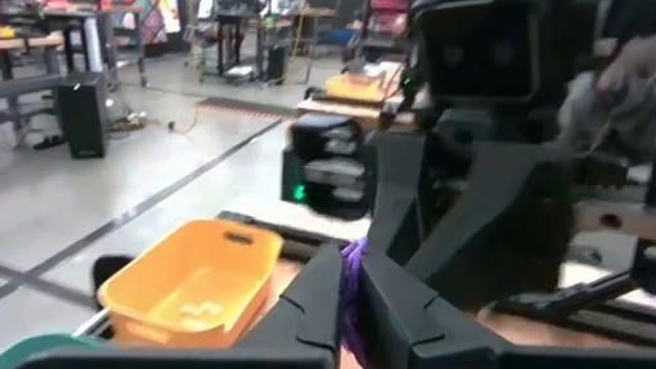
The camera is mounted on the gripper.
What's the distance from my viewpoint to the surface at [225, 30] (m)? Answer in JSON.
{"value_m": 5.51}
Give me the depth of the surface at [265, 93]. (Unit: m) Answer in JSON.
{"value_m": 5.23}
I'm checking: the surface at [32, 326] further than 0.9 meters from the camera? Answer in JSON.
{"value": true}
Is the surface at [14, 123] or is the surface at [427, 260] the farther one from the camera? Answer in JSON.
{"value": "surface at [14, 123]"}
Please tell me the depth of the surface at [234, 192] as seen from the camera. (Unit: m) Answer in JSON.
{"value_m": 2.77}
